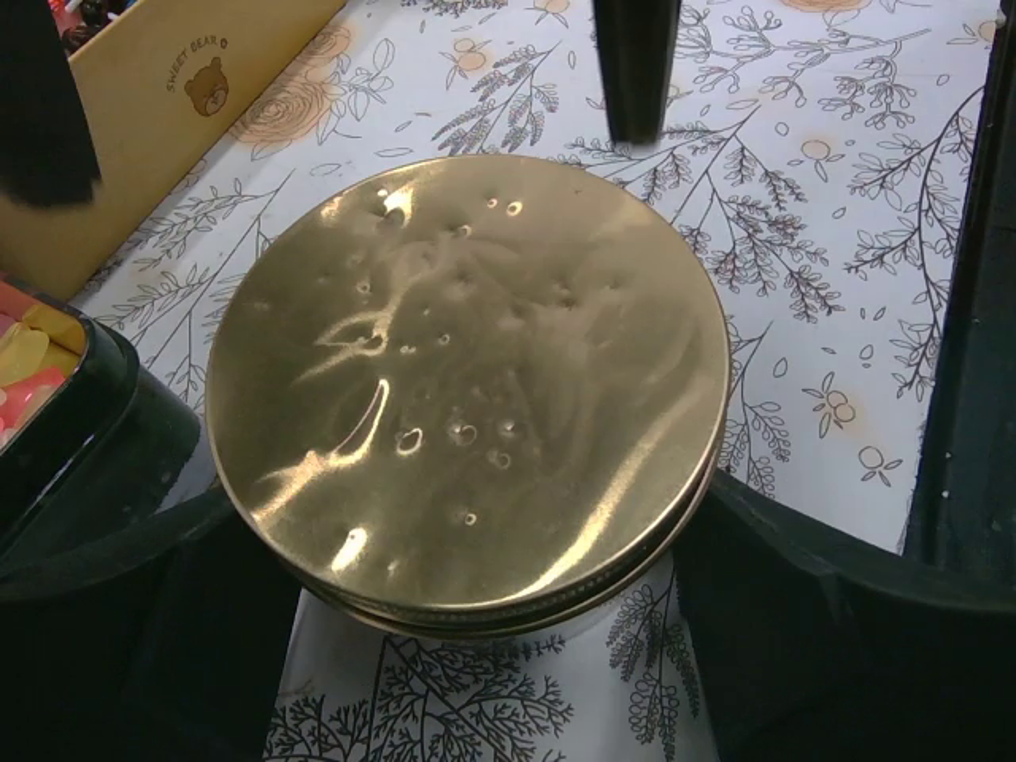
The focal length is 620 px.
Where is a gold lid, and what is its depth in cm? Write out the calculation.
Pixel: (470, 364)
Edges: (208, 384), (727, 384)
Size in the image = 727 - 208 = 519 px
Real size ≈ 7.8 cm
Distance from the camera = focal length × real size / size in the image = 620 × 7.8 / 519 = 9.3 cm
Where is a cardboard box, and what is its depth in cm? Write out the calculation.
Pixel: (178, 67)
Edges: (81, 49), (199, 159)
Size in the image = √((199 - 81)² + (159 - 49)²) = 161 px
Real size ≈ 5.0 cm
Distance from the camera = focal length × real size / size in the image = 620 × 5.0 / 161 = 19.3 cm
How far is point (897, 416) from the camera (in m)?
0.155
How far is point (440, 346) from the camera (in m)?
0.095
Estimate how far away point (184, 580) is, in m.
0.085
